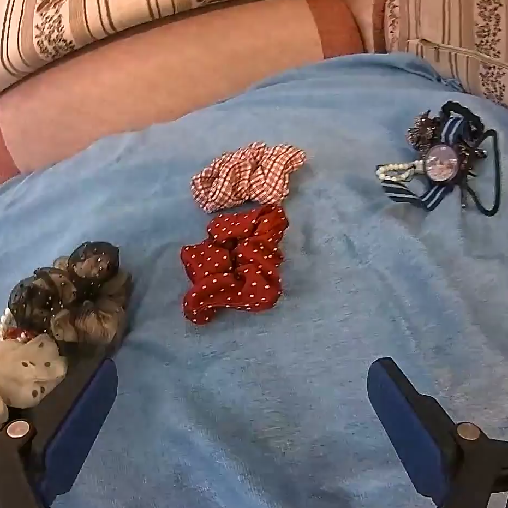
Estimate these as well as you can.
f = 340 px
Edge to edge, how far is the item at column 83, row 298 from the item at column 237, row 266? 0.046 metres
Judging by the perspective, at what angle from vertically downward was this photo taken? 45 deg
